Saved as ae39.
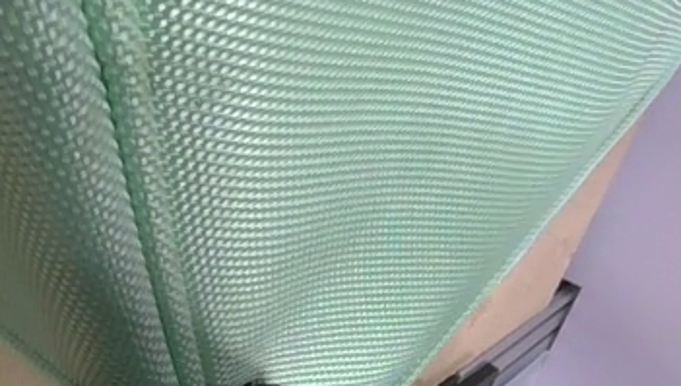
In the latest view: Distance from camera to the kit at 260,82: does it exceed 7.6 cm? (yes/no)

Yes.

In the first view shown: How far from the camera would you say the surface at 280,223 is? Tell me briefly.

Approximately 12.2 cm.

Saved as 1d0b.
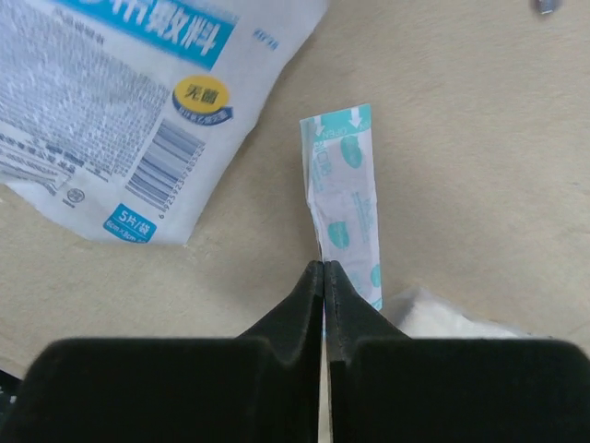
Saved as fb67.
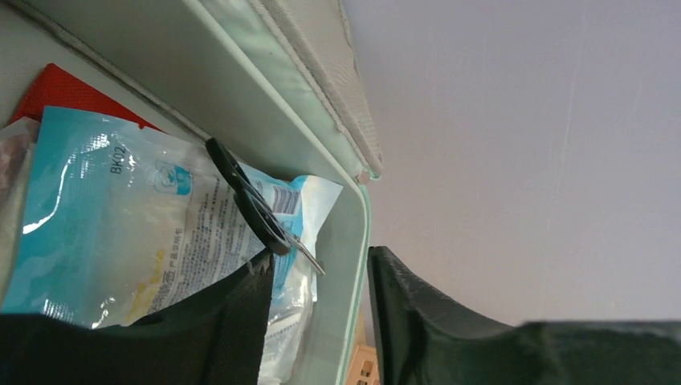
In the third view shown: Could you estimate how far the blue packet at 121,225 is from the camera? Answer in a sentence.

Its depth is about 13.3 cm.

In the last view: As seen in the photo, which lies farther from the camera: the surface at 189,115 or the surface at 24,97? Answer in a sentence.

The surface at 189,115 sits farther back.

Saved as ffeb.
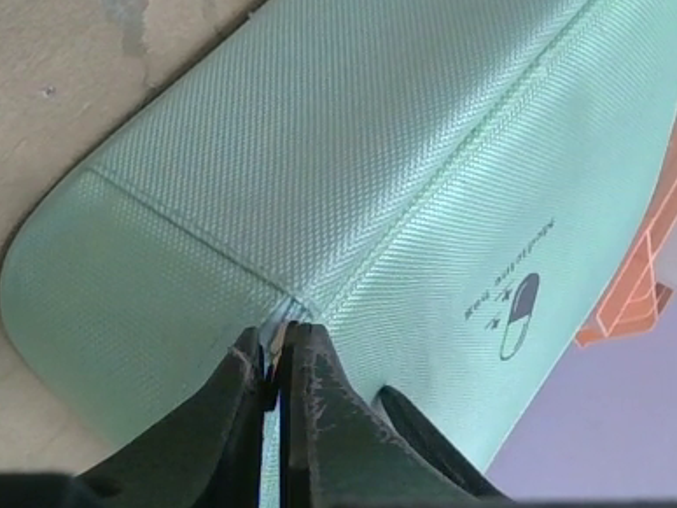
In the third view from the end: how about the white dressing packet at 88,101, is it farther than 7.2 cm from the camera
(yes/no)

Yes.

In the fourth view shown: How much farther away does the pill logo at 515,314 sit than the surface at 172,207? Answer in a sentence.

It's 9.0 cm farther away.

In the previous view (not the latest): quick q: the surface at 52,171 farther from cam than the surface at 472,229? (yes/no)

No.

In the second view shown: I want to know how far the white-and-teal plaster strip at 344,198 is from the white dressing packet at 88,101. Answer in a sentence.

It comes to 9.2 cm.

